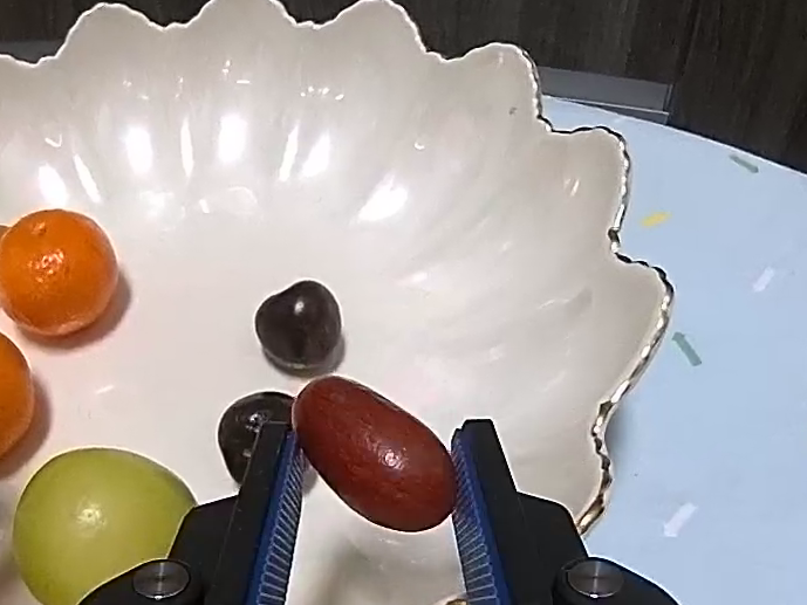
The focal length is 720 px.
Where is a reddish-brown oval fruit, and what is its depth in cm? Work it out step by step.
Pixel: (385, 465)
Edge pixels: (343, 500), (402, 411)
Size in pixels = √((402 - 343)² + (500 - 411)²) = 107 px
Actual size ≈ 1.7 cm
Distance from the camera = focal length × actual size / size in pixels = 720 × 1.7 / 107 = 11.4 cm
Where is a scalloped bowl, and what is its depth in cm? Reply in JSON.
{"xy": [243, 149], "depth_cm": 29.5}
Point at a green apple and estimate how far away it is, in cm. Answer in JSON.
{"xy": [100, 513], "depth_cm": 14.8}
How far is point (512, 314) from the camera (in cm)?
22.7
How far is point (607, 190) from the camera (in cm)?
20.8
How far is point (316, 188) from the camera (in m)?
0.289
